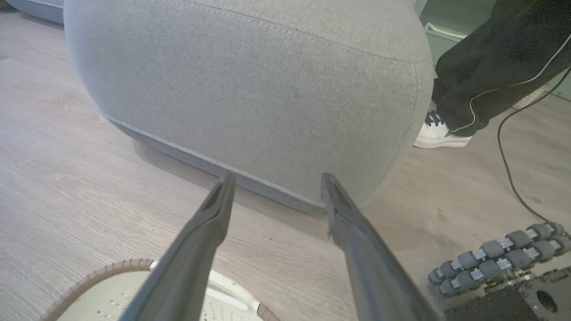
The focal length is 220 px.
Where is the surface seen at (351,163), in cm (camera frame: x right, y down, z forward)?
(8.4, 1.1, 27.1)

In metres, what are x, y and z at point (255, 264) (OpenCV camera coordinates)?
(-0.048, 0.189, 0.376)

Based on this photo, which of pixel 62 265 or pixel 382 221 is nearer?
pixel 62 265

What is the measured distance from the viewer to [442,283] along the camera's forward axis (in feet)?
1.04

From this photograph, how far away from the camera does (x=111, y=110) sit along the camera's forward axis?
0.39 meters

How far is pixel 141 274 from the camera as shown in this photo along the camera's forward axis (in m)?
0.22

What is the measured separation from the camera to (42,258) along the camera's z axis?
13.02 inches

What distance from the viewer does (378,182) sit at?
303 mm

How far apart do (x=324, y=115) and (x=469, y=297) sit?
37.1cm

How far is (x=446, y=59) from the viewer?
2.232ft

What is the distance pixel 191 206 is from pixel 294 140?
282 millimetres

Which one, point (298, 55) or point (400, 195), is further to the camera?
point (400, 195)

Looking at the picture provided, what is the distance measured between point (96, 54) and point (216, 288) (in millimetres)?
361

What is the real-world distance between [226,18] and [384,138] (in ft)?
0.71

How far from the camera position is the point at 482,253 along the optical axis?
272mm

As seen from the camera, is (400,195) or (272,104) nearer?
(272,104)

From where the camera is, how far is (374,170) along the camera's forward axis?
0.918 ft

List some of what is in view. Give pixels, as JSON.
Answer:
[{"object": "cable", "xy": [503, 156]}]
